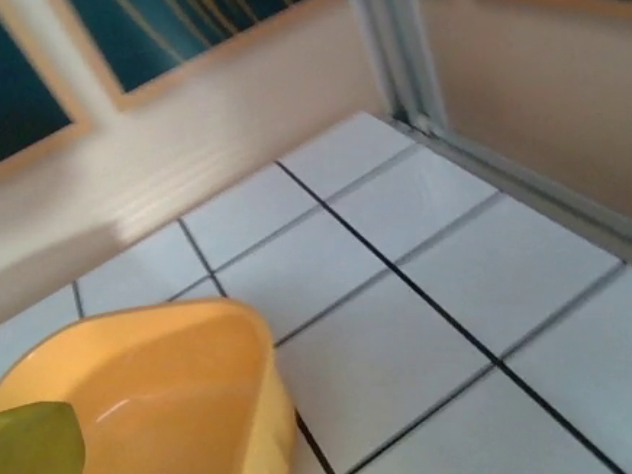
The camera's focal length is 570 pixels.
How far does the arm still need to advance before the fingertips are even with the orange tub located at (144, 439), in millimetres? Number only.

164

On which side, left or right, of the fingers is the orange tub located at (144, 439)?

left

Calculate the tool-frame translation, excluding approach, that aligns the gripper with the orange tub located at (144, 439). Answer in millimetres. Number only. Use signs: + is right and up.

-117, -182

